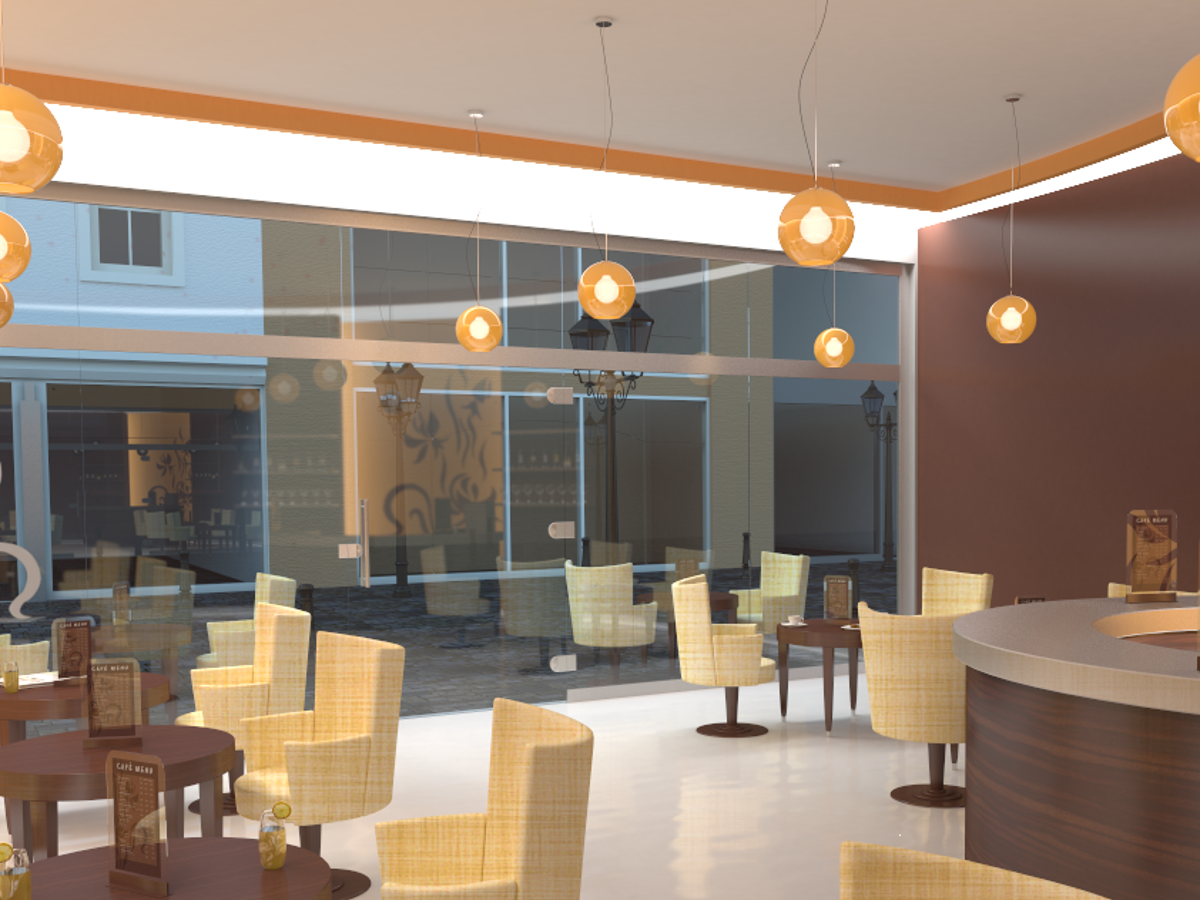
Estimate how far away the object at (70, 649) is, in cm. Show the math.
Endpoints: (63, 617), (69, 683)
Real size: about 32.4 cm
Size in pixels = sqrt((69 - 63)^2 + (683 - 617)^2) = 66 px
Focal length: about 1260 px
Distance from the camera = focal length * real size / size in pixels = 1260 * 32.4 / 66 = 618.5 cm
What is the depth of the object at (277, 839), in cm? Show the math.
Endpoints: (277, 802), (269, 869)
Real size: about 17.5 cm
Size in pixels = sqrt((277 - 269)^2 + (869 - 802)^2) = 67 px
Distance from the camera = focal length * real size / size in pixels = 1260 * 17.5 / 67 = 329.1 cm
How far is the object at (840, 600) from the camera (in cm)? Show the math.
Endpoints: (839, 574), (838, 620)
Real size: about 30.6 cm
Size in pixels = sqrt((839 - 838)^2 + (620 - 574)^2) = 46 px
Distance from the camera = focal length * real size / size in pixels = 1260 * 30.6 / 46 = 838.2 cm
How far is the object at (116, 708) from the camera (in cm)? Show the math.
Endpoints: (112, 658), (112, 748)
Real size: about 33.8 cm
Size in pixels = 748 - 658 = 90 px
Distance from the camera = focal length * real size / size in pixels = 1260 * 33.8 / 90 = 473.2 cm
